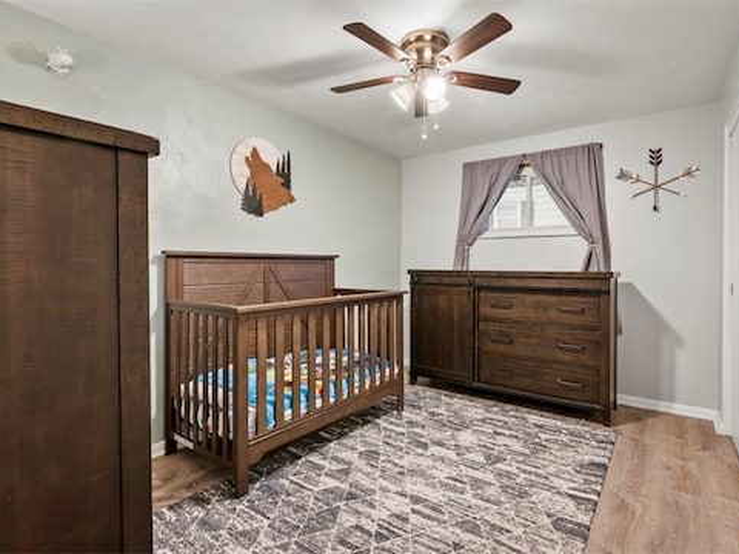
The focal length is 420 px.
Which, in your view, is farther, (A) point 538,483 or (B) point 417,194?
(B) point 417,194

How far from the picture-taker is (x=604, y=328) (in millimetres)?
2775

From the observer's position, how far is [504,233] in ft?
12.7

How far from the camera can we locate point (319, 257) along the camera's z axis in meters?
3.48

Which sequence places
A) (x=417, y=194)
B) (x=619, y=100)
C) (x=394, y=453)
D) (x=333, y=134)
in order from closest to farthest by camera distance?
(x=394, y=453), (x=619, y=100), (x=333, y=134), (x=417, y=194)

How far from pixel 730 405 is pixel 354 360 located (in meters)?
2.31

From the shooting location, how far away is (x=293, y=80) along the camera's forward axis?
271 centimetres

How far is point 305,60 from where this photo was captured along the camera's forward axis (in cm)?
243

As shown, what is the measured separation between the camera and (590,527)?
171 centimetres

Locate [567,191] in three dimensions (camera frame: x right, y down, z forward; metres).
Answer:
(1.66, -0.71, 3.46)

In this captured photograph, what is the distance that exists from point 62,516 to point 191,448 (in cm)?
188

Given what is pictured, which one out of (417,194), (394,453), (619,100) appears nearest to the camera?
(394,453)

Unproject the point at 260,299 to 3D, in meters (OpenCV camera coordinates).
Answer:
(-0.75, 0.16, 3.03)

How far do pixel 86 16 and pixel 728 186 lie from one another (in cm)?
358

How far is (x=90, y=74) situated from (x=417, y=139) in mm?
2485

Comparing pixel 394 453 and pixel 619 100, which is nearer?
pixel 394 453

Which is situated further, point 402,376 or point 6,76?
point 402,376

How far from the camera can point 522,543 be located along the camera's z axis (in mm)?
1627

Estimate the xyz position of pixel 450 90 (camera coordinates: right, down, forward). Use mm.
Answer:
(544, -1240, 2788)

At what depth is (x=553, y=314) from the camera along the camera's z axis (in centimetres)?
298

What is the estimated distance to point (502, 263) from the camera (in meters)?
3.88

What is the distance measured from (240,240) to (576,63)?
238 cm

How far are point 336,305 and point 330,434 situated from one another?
828 millimetres
